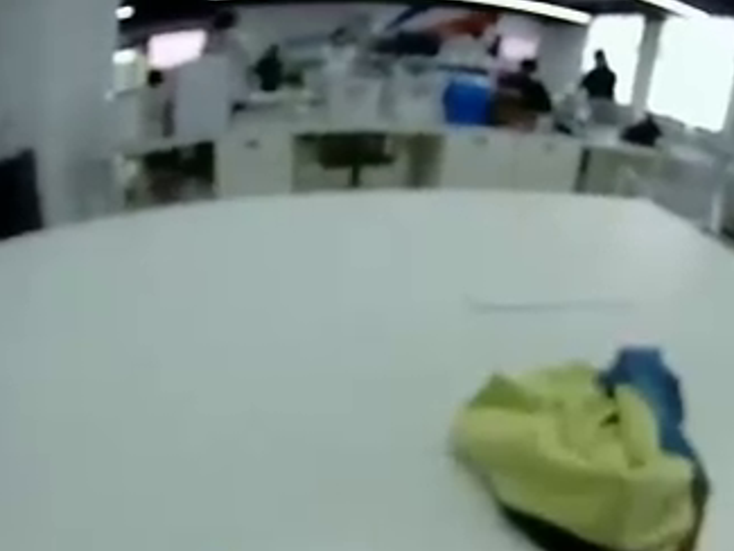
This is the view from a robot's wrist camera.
<question>how much further is the surface at [229, 353] than the crumpled garment at [592, 475] from the cam
A: 27.4 centimetres
B: 72.4 centimetres
C: 44.5 centimetres</question>
<answer>A</answer>
<question>Is the white table at [224, 380] less than 33 centimetres away from where the picture was taken?
A: No
B: Yes</question>
<answer>A</answer>
<question>Which is farther out, the surface at [651, 506] or the surface at [324, 145]?
A: the surface at [651, 506]
B: the surface at [324, 145]</question>
<answer>B</answer>
<question>Determine whether the surface at [558, 129] or the surface at [599, 116] is closer to the camera.
A: the surface at [558, 129]
B: the surface at [599, 116]</question>
<answer>A</answer>
<question>Please report the distance between the lens and the surface at [452, 531].
A: 58.3 centimetres
B: 31.9 centimetres</question>
<answer>B</answer>
<question>how far away is the surface at [168, 125] from the camera in this shot
A: 126.2 centimetres
B: 238.7 centimetres
C: 451.5 centimetres</question>
<answer>B</answer>
